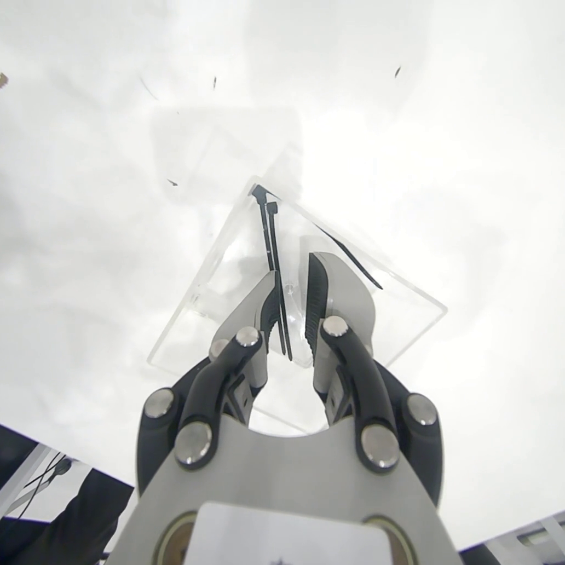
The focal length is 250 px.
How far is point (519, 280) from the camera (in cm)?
14.3
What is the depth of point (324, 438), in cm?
6.1
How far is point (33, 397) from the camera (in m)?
0.176
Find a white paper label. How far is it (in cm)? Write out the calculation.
Position in the image: (235, 541)
Edge pixels: (190, 540), (387, 540)
Apparent size = 387 - 190 = 197 px
Actual size ~ 3.8 cm
Distance = focal length * actual size / apparent size = 250 * 3.8 / 197 = 4.8 cm
